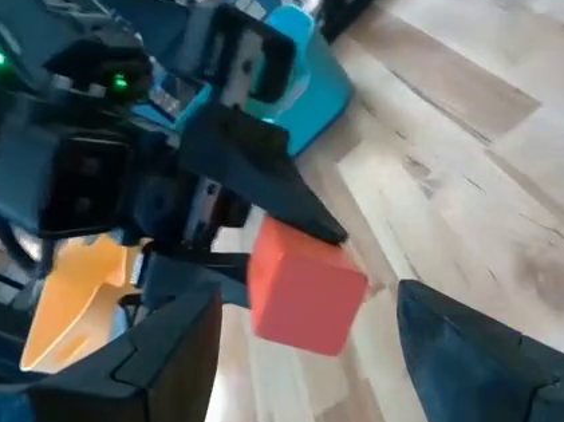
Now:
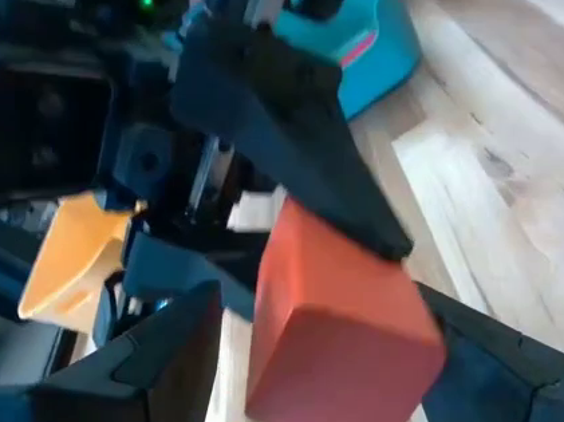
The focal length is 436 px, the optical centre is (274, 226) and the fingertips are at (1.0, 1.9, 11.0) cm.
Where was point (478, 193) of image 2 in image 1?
[406, 193]
